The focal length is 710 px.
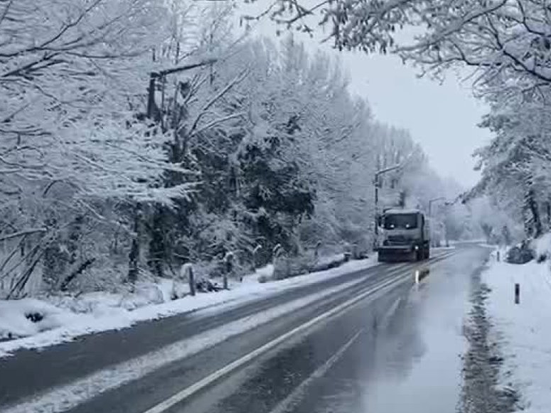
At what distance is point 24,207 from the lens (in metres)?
15.4

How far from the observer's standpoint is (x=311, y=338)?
12968 mm

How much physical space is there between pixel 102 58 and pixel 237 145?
2628cm

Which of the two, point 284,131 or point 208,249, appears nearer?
point 208,249

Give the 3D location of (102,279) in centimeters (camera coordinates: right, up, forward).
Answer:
(-499, -212, 2094)

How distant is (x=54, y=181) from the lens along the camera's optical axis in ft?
44.0

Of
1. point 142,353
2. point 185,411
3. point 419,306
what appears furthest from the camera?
point 419,306

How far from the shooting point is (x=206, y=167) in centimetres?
3394

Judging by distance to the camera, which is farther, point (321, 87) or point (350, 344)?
point (321, 87)

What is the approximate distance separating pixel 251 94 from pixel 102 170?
2508cm

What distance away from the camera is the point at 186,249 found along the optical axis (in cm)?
3135

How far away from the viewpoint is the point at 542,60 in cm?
1084

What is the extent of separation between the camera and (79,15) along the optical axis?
442 inches

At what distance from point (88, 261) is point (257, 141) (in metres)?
19.1

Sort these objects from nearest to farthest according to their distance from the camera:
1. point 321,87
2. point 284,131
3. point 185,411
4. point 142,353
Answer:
1. point 185,411
2. point 142,353
3. point 284,131
4. point 321,87

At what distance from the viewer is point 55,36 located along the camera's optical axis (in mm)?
10542

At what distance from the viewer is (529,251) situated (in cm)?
4189

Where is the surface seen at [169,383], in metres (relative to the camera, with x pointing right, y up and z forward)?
(-1.29, -2.17, 8.81)

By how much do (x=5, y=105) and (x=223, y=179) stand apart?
24298mm

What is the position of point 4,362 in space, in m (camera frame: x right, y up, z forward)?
(-3.82, -2.21, 10.39)

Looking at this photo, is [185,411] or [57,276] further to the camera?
[57,276]

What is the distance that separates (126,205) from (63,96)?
37.3 feet

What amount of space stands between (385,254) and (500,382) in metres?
41.7
